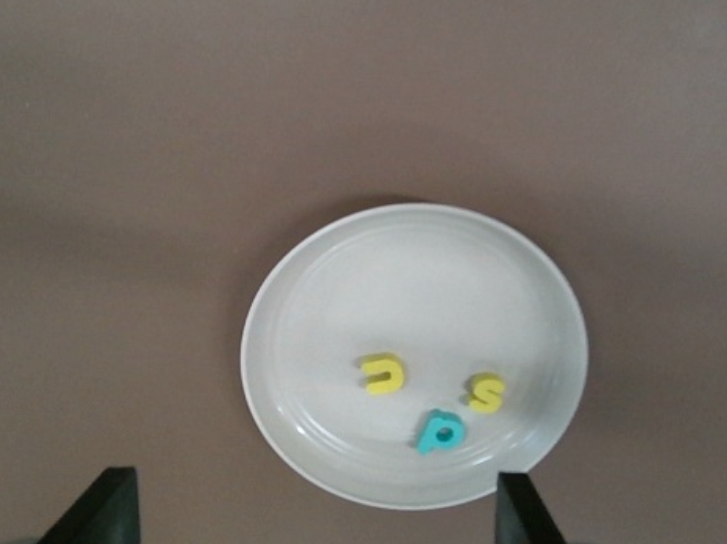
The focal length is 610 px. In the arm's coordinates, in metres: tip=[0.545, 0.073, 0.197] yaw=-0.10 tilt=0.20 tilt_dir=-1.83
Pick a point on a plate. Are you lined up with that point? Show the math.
Plate: at (326, 293)
Spot straight below the gripper: (351, 262)
Error right in the image ~ -0.014 m
Error up in the image ~ -0.020 m
Image right, in the arm's axes = (cos(yaw), sin(yaw)) = (cos(-0.10), sin(-0.10)) = (0.995, -0.100)
Image up, in the arm's axes = (-sin(yaw), cos(yaw)) = (0.100, 0.995)
Move = error right * image right + error up * image up = -0.014 * (0.995, -0.100) + (-0.020) * (0.100, 0.995) = (-0.016, -0.019) m
New position = tip + move = (0.545, 0.073) + (-0.016, -0.019) = (0.529, 0.054) m
Distance to move = sqrt((-0.016)**2 + (-0.019)**2) = 0.025 m
Lined up (within 0.02 m)? 0.025 >= 0.02, so no
